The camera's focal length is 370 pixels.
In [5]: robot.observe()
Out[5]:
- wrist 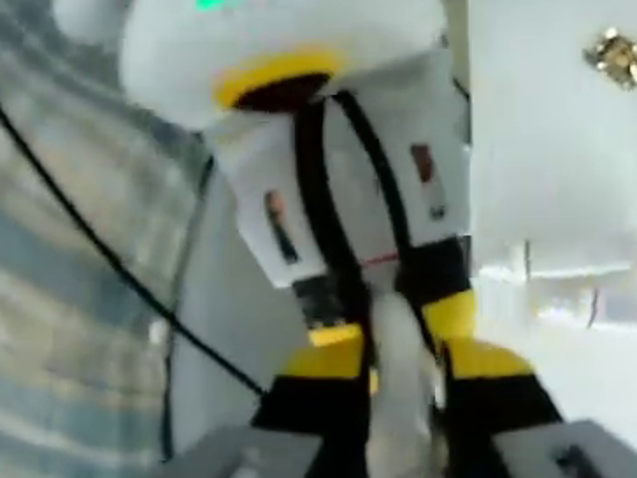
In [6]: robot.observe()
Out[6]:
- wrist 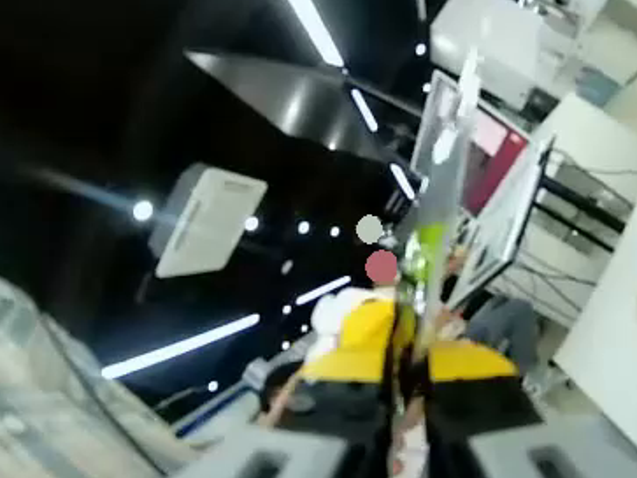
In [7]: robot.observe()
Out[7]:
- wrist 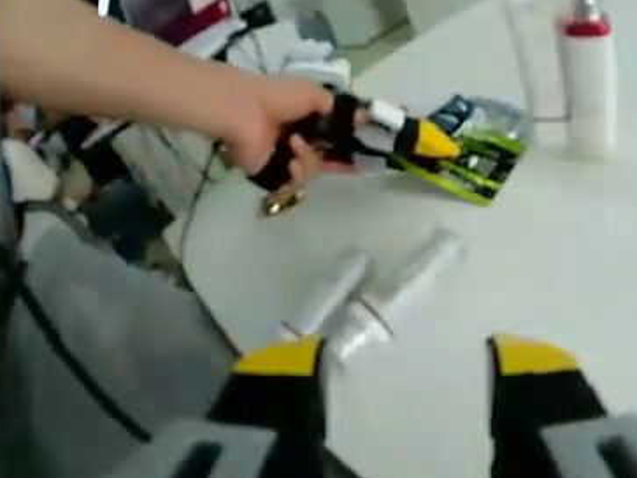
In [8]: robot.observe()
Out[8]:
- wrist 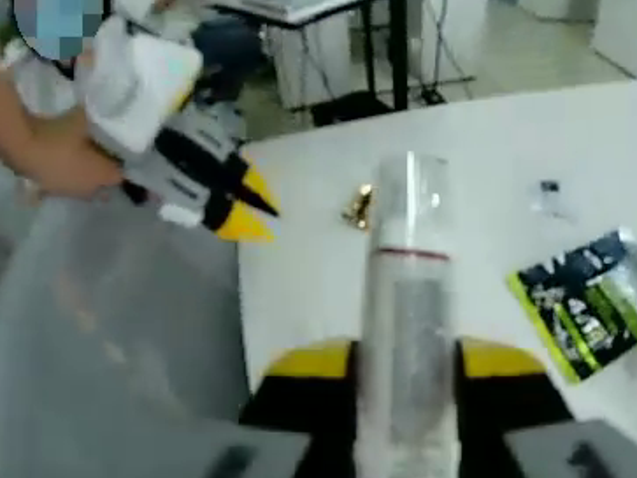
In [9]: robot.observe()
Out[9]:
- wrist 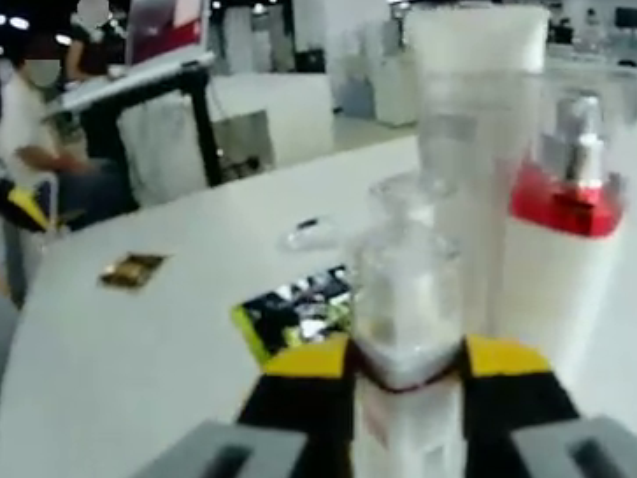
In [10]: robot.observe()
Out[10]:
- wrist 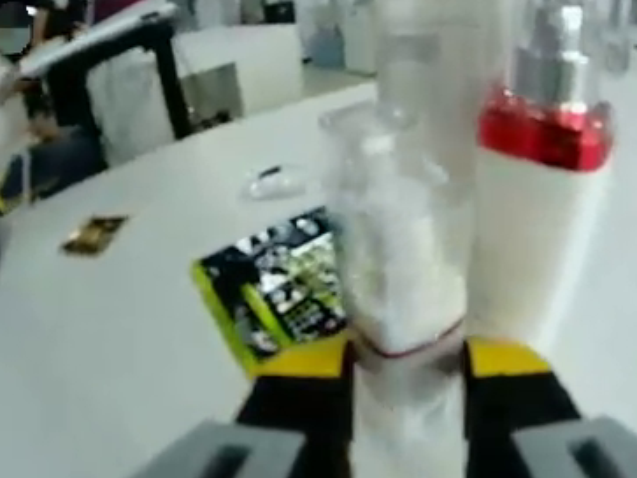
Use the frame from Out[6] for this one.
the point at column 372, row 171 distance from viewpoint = 547.0 centimeters
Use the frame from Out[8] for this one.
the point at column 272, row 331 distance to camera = 30.9 centimeters
